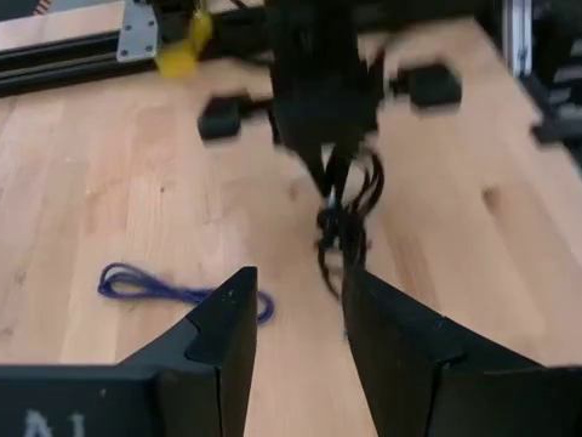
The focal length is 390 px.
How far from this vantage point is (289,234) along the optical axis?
355 mm

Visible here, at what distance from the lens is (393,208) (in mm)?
364

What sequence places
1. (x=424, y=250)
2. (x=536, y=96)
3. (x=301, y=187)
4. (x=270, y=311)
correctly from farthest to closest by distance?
(x=536, y=96) > (x=301, y=187) > (x=424, y=250) > (x=270, y=311)

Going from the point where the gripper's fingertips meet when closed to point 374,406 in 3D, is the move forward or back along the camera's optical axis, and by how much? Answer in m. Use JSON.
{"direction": "back", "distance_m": 0.024}

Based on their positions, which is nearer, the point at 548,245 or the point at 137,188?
the point at 548,245

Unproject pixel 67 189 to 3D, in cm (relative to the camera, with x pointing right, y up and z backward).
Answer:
(-23.5, 3.0, -39.7)

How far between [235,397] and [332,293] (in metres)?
0.256

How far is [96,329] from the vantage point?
317mm

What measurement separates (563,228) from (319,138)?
0.247m

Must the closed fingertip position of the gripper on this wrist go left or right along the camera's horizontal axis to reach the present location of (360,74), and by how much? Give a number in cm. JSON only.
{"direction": "right", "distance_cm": 3.7}

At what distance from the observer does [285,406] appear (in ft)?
0.923

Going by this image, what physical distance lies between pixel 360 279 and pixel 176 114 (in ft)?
1.317

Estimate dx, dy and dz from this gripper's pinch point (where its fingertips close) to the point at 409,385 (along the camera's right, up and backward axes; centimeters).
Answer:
(1.8, -0.9, 4.1)

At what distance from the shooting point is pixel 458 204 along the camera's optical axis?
362 millimetres

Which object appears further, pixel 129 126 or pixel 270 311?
pixel 129 126

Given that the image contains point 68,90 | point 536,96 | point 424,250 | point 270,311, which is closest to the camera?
point 270,311

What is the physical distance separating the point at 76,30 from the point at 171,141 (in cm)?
28.0

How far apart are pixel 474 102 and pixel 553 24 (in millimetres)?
223

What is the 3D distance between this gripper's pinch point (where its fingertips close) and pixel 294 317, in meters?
0.213

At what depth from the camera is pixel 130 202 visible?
0.384 meters

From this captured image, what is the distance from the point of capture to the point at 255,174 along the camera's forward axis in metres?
0.393

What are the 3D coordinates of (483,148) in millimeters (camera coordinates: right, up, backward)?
(186, 68, -393)

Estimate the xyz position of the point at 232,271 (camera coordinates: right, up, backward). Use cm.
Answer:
(-5.1, -4.6, -33.9)

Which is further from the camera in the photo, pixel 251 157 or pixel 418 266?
pixel 251 157

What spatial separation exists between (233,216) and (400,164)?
0.169m

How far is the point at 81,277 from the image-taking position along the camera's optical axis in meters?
0.342

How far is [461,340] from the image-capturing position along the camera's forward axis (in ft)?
0.219
